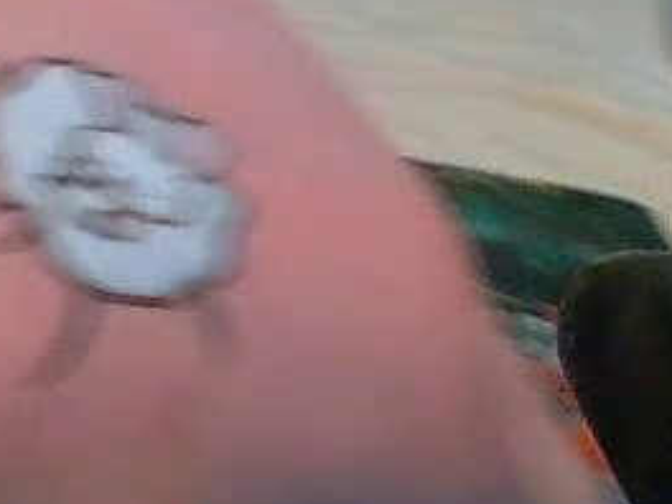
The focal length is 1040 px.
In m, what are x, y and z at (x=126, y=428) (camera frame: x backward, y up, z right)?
(-0.229, -0.040, -0.047)

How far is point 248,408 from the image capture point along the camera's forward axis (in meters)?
0.251

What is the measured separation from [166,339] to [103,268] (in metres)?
0.022

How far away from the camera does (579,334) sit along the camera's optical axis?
10.8 centimetres

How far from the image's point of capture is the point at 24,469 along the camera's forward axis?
0.701 ft

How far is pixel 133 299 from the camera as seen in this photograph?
0.781 ft

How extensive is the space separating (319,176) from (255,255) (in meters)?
0.046

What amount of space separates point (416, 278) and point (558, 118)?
36.9 cm

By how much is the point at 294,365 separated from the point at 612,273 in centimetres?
16.5

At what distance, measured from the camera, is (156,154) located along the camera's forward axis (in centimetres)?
26.8

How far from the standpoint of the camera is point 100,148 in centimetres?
25.9

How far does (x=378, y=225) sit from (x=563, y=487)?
10.9 centimetres

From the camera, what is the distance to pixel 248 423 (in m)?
0.251

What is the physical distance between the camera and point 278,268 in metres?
0.270

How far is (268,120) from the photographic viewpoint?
0.308m

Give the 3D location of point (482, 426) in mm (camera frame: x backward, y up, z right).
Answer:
(-312, -50, 41)

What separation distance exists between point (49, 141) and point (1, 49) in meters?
0.040

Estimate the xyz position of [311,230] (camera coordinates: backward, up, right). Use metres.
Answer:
(-0.286, 0.006, -0.007)
